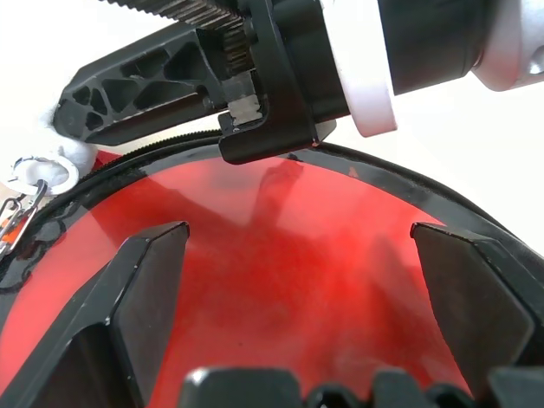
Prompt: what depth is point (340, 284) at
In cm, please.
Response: 10.8 cm

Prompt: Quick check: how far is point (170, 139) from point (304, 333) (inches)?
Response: 3.8 in

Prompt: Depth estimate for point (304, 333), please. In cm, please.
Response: 10.0 cm

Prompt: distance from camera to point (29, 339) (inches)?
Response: 3.7 in

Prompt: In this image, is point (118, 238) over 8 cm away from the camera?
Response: yes

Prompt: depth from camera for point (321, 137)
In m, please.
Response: 0.086 m

